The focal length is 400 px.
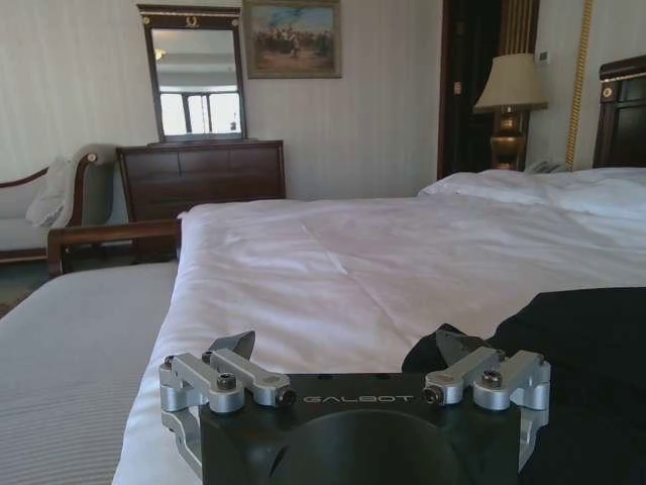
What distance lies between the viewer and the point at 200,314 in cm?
57.7

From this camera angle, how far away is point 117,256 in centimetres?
303.0

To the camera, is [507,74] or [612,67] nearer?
[612,67]

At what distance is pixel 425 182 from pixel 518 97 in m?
1.576

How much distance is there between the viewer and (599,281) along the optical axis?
2.202 feet

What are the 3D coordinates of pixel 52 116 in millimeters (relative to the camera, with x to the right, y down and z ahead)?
(-2057, -996, 2987)

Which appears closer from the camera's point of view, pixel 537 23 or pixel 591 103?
pixel 591 103

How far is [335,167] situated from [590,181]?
2.510m

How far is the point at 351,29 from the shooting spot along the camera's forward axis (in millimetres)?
3400

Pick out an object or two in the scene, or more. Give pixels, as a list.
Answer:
- T-shirt (579,353)

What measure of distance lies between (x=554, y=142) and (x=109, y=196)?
311.4 centimetres

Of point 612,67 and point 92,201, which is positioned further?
point 92,201

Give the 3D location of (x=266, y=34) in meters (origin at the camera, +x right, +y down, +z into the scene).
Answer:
(-0.471, -1.737, 3.223)

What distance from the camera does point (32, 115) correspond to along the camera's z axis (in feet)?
9.689

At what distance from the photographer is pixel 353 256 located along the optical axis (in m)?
0.804

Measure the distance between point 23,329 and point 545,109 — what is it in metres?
2.860

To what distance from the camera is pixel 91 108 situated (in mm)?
3038

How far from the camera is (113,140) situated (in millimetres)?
3132
